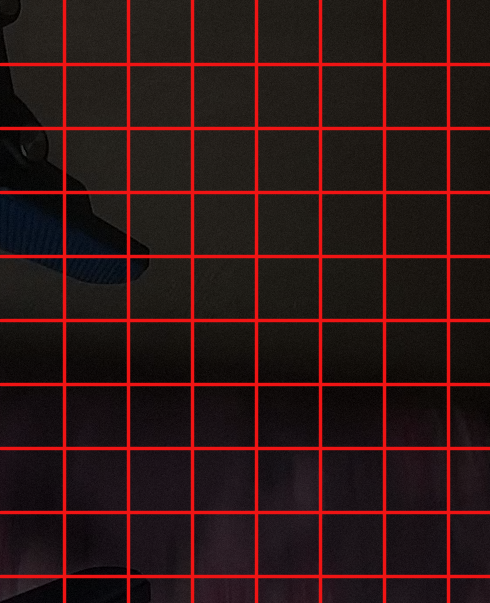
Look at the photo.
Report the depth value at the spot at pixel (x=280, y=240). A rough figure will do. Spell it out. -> One hundred seventy-seven millimetres.
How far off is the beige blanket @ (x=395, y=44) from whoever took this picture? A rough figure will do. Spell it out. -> One hundred sixty-five millimetres.
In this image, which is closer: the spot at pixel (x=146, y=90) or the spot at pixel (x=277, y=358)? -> The spot at pixel (x=146, y=90).
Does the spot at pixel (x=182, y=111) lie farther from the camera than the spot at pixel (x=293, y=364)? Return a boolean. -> False
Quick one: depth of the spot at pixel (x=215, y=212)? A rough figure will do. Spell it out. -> One hundred seventy-two millimetres.
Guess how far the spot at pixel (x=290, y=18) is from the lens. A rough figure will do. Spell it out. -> One hundred fifty-nine millimetres.
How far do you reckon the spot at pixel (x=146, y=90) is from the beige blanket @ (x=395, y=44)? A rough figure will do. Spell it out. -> Eighty-three millimetres.
